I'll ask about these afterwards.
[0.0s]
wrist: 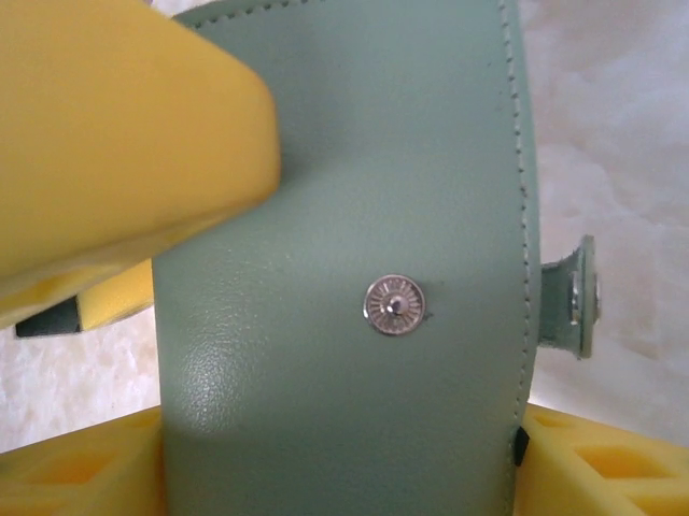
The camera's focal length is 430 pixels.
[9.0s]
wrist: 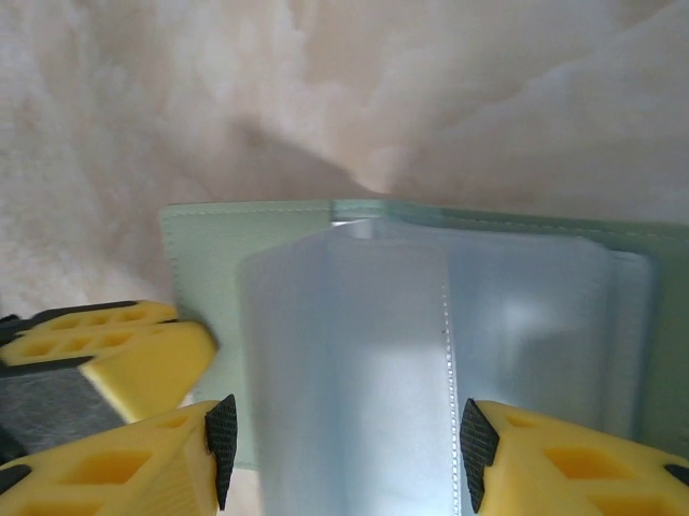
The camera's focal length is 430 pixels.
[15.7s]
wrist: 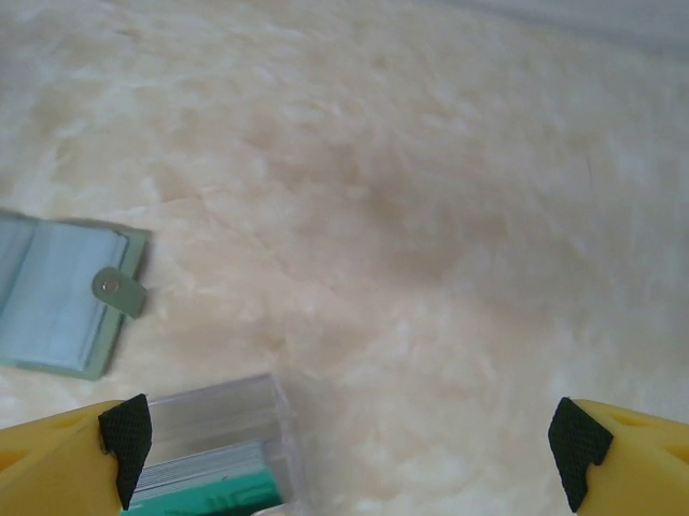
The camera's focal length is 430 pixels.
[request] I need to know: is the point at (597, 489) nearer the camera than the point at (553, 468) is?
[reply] Yes
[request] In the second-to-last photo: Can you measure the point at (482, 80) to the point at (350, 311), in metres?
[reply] 0.069 meters
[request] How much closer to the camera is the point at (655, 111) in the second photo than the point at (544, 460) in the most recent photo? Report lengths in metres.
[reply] 0.188 meters
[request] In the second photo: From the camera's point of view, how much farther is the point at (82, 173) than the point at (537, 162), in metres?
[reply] 0.170 meters
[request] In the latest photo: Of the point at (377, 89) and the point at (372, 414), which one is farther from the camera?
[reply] The point at (377, 89)
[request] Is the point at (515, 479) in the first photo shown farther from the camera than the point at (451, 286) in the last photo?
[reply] No
